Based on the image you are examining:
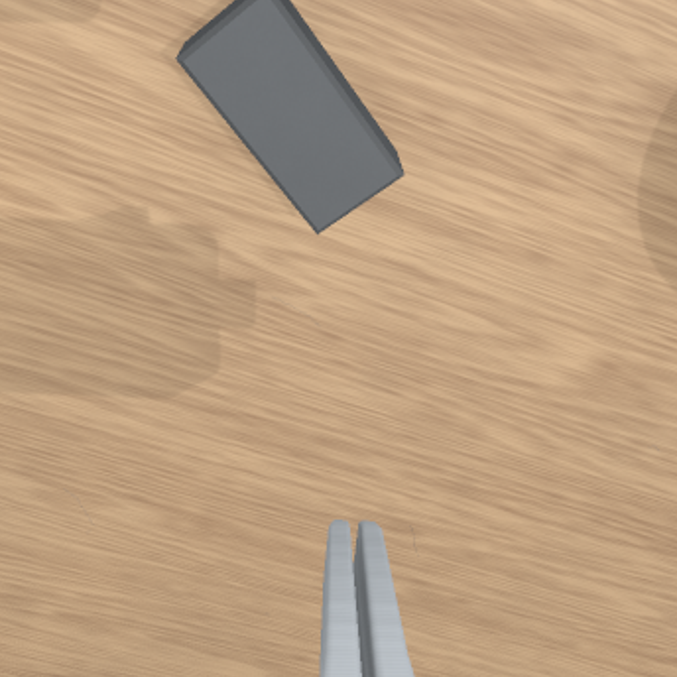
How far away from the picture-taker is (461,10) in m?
0.193

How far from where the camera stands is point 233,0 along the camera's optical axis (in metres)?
0.188

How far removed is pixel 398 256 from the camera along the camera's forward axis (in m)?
0.227

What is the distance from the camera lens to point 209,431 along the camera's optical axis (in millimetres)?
257

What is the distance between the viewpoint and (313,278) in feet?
0.751

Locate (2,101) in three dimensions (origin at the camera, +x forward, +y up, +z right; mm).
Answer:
(198, 61, -86)

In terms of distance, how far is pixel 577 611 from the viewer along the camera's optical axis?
0.310 m

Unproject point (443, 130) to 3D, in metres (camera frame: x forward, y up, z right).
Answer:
(0.208, 0.054, 0.027)

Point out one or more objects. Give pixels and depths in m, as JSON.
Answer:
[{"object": "block", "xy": [290, 105], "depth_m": 0.182}]

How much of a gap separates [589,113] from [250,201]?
90mm

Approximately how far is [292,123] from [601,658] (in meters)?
0.253

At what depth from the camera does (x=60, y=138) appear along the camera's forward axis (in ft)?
0.668

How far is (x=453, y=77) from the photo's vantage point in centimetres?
20.1
